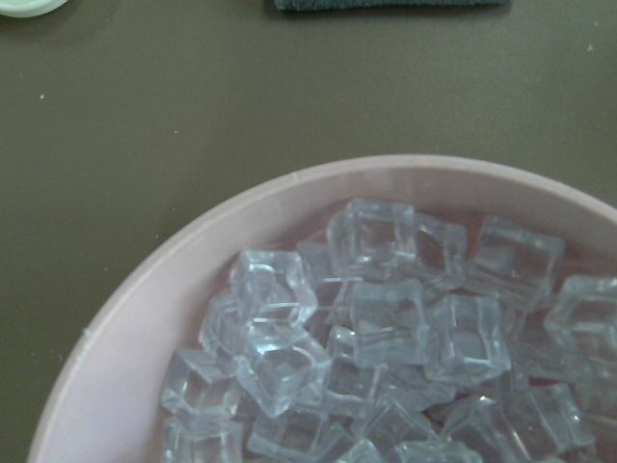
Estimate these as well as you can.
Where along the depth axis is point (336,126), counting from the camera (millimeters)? Approx. 224 millimetres.
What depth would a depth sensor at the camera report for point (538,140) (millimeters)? Approx. 217 millimetres.
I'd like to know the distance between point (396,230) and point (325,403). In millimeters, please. Approx. 66 millimetres.
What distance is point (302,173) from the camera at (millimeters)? Approx. 120 millimetres.
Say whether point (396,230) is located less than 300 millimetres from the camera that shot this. Yes.
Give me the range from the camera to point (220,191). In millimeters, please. Approx. 224 millimetres.
